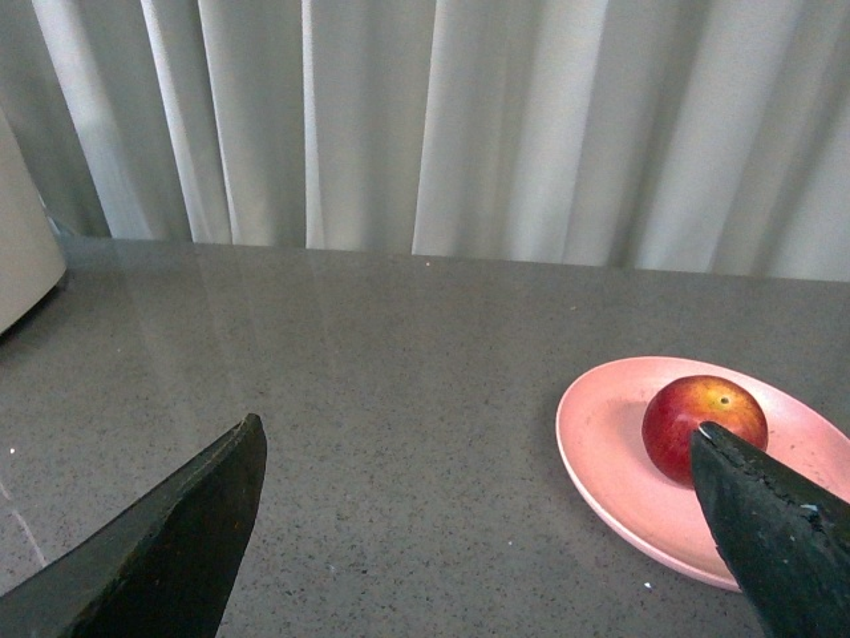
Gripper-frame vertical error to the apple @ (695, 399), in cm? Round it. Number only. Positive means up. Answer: -16
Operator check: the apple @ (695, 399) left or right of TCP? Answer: right
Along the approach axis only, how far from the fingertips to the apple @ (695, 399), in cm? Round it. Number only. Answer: 21
